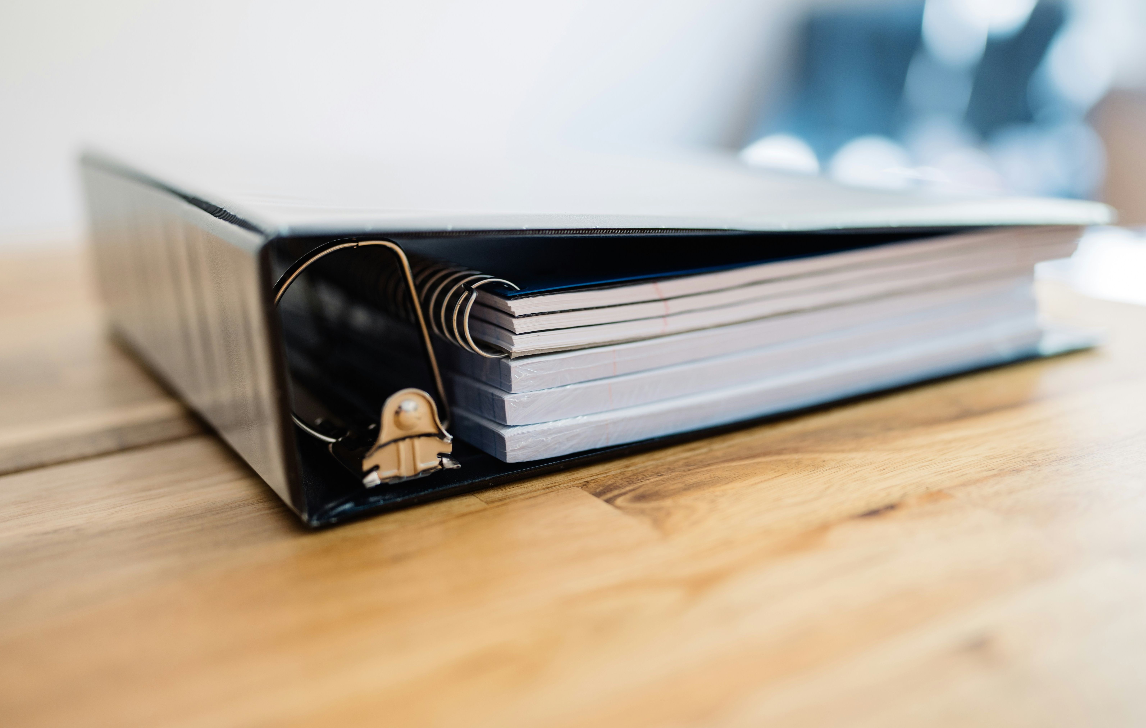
What's the camera depth reading for the ring binder mechanism located at (406, 407)? -> Approx. 305 millimetres
how far away is the point at (981, 610) from the camera in this shot -> Approx. 256 millimetres
how much further is the point at (1048, 360) than the stack of paper located at (745, 341) from the cam -> Approx. 68 millimetres
please estimate depth for the metal ring located at (414, 299) -> Approx. 311 millimetres
Quick one: depth of the point at (869, 596)? -> Approx. 262 millimetres
How far does the camera sit from the point at (1014, 614)? -> Approx. 254 millimetres
The stack of paper located at (745, 341) from the metal ring located at (414, 299), distance? -> Approx. 111 millimetres
